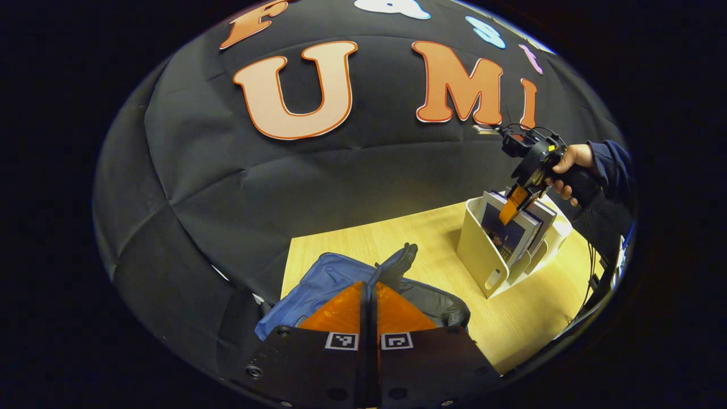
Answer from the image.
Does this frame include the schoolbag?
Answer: yes
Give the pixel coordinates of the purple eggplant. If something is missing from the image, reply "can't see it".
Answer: can't see it
